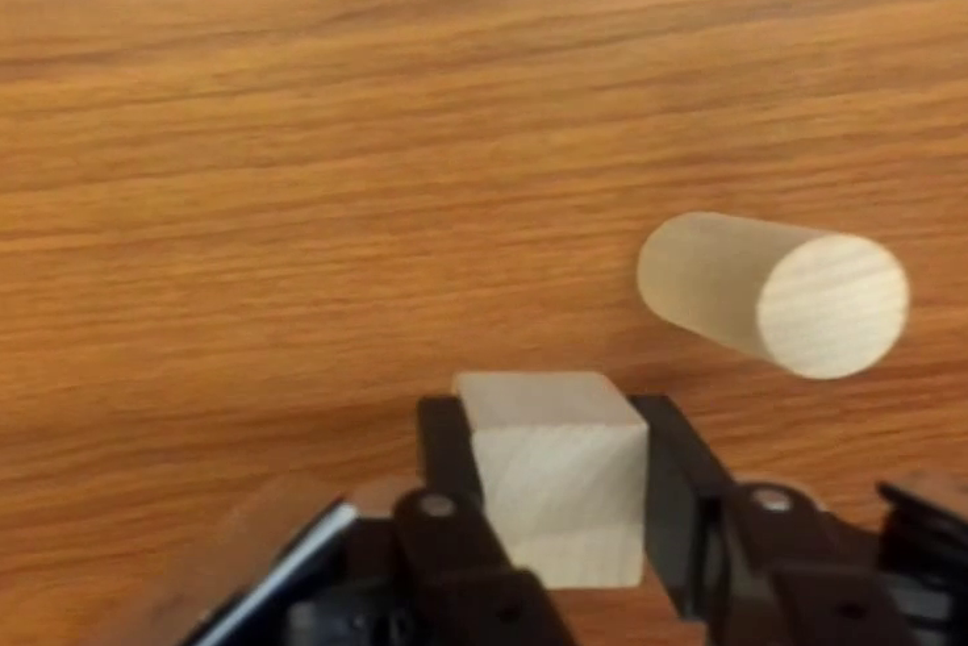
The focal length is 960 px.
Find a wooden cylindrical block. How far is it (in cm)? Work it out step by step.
Location: (789, 292)
Edge pixels: (762, 358), (783, 224)
Apparent span = sqrt((783 - 762)^2 + (358 - 224)^2) = 136 px
True span ≈ 3.0 cm
Depth = focal length * true span / apparent span = 960 * 3.0 / 136 = 21.2 cm
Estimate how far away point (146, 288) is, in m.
0.27
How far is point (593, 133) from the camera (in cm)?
25.7
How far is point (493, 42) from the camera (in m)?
0.25
